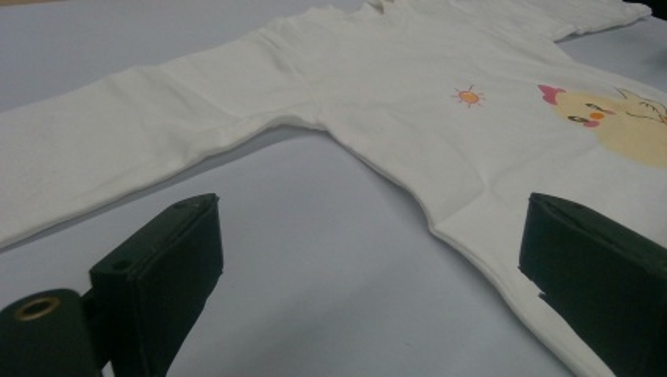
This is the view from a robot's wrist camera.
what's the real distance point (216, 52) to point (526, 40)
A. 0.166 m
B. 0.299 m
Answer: B
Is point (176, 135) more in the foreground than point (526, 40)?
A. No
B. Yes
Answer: B
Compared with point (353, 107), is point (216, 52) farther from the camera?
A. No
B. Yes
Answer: B
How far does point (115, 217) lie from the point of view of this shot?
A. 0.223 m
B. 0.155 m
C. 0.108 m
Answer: B
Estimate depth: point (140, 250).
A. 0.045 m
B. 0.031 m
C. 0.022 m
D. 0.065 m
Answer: D
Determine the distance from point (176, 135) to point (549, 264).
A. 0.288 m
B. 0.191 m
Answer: B
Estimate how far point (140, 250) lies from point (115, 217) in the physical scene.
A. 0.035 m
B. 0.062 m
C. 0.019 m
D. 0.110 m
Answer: D
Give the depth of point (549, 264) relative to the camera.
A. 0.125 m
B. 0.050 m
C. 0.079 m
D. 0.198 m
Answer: C
